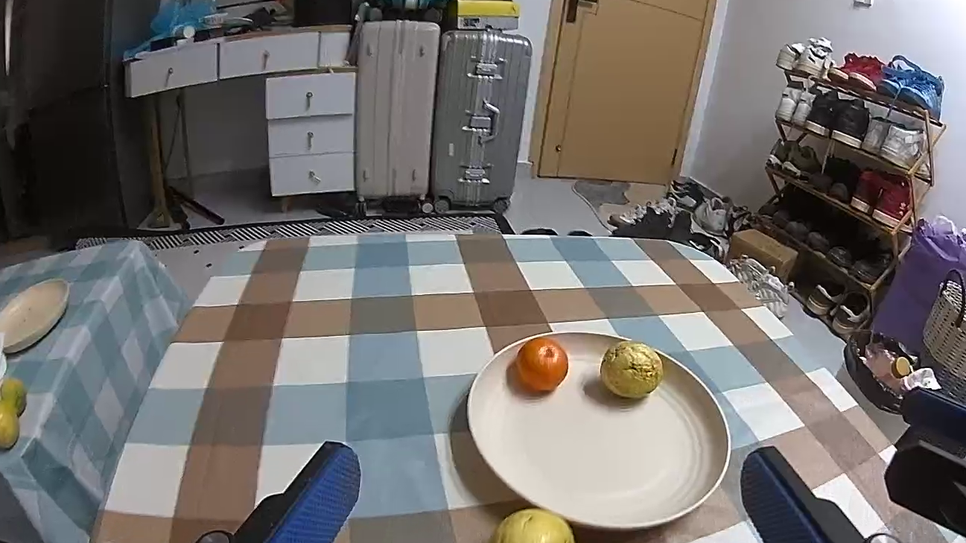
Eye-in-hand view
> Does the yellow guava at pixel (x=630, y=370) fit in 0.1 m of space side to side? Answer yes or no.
Yes.
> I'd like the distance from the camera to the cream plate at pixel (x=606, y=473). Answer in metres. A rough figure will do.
I'd say 0.39 m.
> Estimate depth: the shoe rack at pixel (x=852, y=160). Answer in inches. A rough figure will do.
Around 68 in.
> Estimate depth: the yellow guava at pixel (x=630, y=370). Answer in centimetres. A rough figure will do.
Depth: 45 cm.
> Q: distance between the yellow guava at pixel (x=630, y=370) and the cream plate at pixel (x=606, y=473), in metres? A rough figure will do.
approx 0.11 m
